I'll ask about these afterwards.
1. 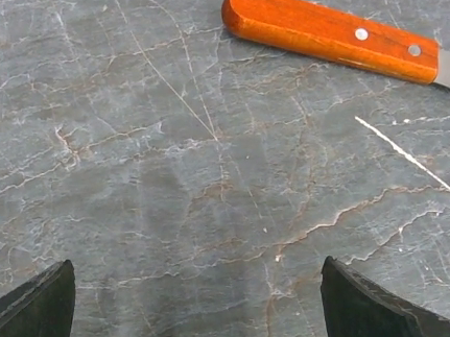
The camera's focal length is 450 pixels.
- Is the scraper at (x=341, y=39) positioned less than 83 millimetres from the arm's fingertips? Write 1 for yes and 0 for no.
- 0
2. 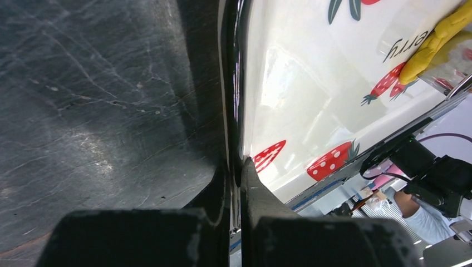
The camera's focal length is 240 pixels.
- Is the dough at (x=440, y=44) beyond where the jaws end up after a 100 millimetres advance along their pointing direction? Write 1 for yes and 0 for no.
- 0
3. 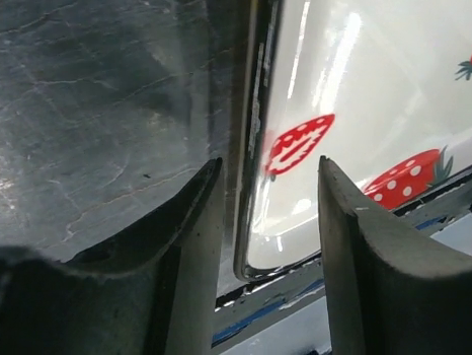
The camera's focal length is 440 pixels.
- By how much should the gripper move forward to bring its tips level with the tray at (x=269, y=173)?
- About 21 millimetres along the axis.
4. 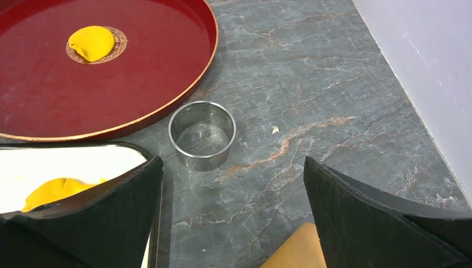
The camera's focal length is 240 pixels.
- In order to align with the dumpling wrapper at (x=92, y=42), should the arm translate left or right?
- Left.
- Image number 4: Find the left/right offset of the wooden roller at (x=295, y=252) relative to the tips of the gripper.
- Around 44 millimetres to the right.
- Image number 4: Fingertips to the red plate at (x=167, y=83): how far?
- That's about 165 millimetres.
